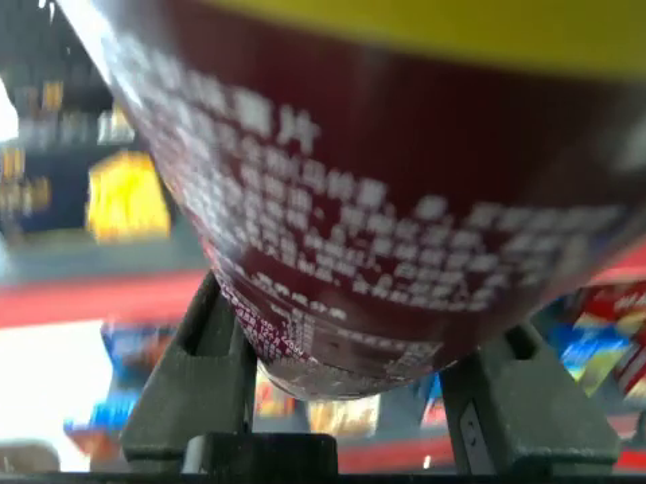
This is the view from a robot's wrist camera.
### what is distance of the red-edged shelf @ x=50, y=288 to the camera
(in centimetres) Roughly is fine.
36 centimetres.

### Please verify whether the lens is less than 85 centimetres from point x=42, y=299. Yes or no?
Yes.

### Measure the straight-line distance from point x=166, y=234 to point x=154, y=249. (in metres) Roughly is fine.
0.02 metres.

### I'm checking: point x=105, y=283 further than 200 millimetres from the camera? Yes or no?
Yes.

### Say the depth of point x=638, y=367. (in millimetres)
694 millimetres.

